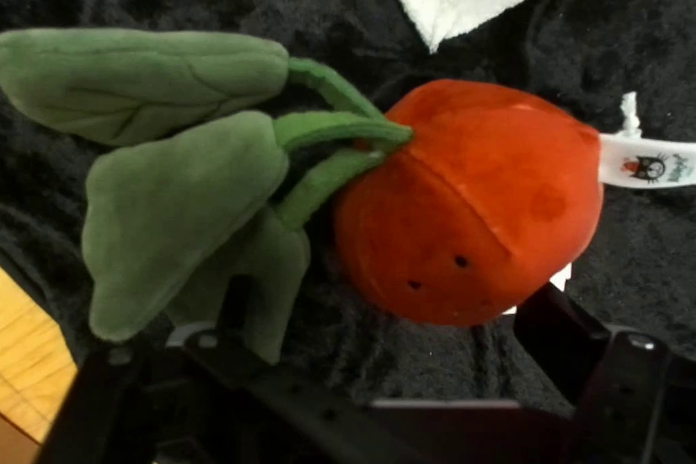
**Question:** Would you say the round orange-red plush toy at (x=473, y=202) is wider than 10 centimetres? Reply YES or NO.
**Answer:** NO.

